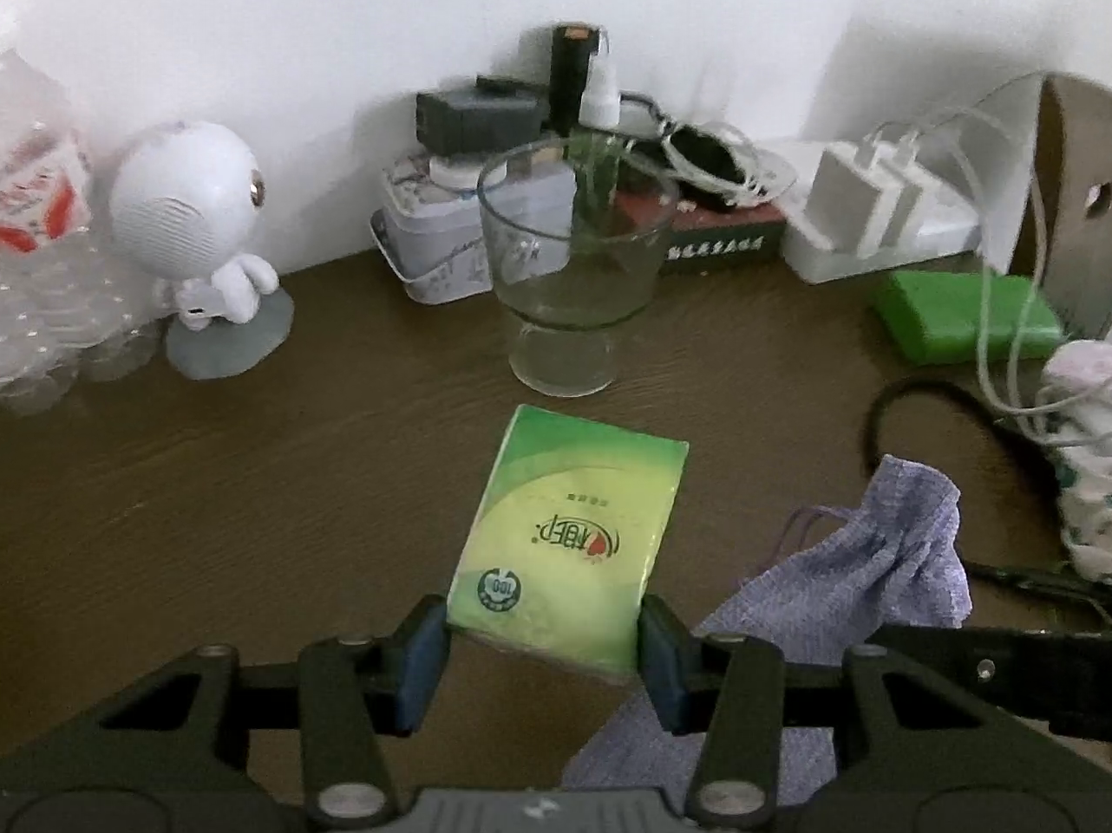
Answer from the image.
With equal real widths, which would appear wider in the image: the green tissue pack located at (569, 543) or the white power strip located at (827, 256)? -> the green tissue pack
If the white power strip located at (827, 256) were knocked straight sideways toward the closer of the photo's left and right edges, which edge would it head for, right or left? -> right
Using a depth slice that isolates whichever of the green tissue pack located at (569, 543) and the white power strip located at (827, 256) is nearer, would the slice exclude the white power strip located at (827, 256)? -> yes
If the green tissue pack located at (569, 543) and the white power strip located at (827, 256) traded places, would the white power strip located at (827, 256) then be on the right or left of the green tissue pack located at (569, 543) in the photo? -> left
Pushing it away from the image centre, which direction does the worktop located at (116, 512) go: right or left? -> left
